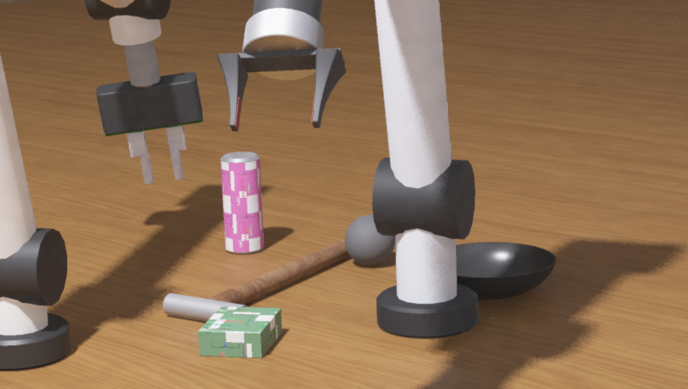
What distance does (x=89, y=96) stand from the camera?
11.609ft

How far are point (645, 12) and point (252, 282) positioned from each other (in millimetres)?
2744

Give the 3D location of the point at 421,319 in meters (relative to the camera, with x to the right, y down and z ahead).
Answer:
(0.087, 0.142, 1.870)

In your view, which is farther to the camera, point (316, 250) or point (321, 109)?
point (316, 250)

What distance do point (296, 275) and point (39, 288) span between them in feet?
1.325

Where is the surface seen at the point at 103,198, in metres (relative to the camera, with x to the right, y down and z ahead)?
(-0.380, 0.006, 2.614)

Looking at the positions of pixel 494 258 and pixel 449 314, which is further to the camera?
pixel 494 258

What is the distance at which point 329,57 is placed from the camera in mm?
1436

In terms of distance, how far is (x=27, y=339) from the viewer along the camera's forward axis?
71.53 inches

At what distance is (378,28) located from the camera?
1804 millimetres

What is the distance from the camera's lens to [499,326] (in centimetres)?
191.3

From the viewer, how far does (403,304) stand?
1.891 metres

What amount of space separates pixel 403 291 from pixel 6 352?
45.1cm

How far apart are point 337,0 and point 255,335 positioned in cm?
333.7

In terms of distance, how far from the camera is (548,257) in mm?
2058

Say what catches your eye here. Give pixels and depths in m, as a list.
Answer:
- box (240, 332): 1.830 m
- hammer (254, 285): 2.033 m

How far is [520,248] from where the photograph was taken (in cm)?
210.2

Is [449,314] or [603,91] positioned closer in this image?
[449,314]
